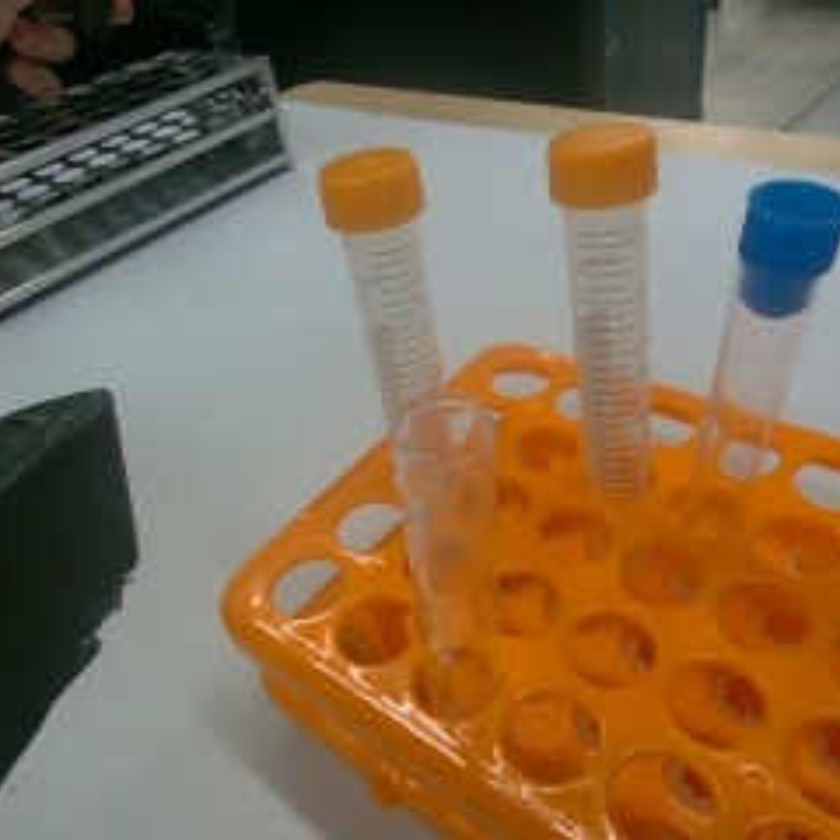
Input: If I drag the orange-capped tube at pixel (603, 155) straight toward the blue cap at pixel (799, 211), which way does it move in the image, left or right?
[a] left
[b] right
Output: b
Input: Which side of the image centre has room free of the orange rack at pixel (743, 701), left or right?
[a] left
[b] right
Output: a
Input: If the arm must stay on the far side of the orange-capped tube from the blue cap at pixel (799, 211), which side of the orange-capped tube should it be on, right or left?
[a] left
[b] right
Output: a
